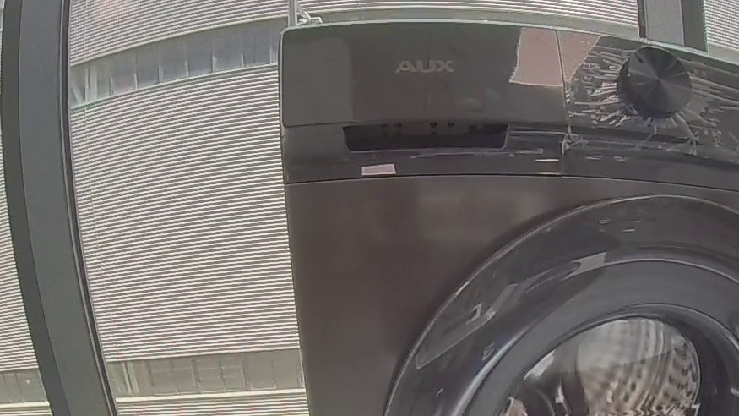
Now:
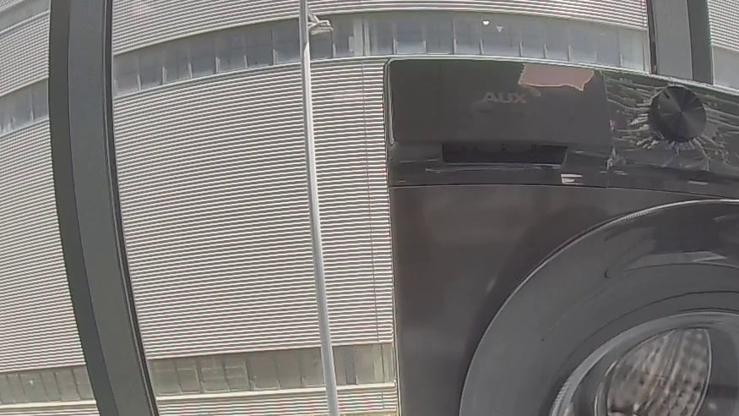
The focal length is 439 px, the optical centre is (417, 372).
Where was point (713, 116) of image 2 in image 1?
[701, 87]
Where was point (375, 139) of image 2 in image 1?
hidden
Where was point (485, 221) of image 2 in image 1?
[405, 222]
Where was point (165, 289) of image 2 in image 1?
[123, 295]
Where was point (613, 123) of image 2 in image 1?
[570, 94]
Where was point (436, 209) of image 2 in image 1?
[343, 208]
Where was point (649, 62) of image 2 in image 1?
hidden
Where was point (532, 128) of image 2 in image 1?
[462, 103]
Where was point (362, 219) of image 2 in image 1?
hidden
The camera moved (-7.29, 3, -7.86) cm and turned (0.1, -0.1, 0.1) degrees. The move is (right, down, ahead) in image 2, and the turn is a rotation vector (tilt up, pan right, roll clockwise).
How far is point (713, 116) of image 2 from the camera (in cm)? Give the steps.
Match in image 1: (701, 87)
Lens distortion: too large to triangulate
Depth by eye ~ 37.1 cm
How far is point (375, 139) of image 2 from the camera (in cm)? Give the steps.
Match in image 1: hidden, so can't triangulate
Depth by eye ~ 96.1 cm
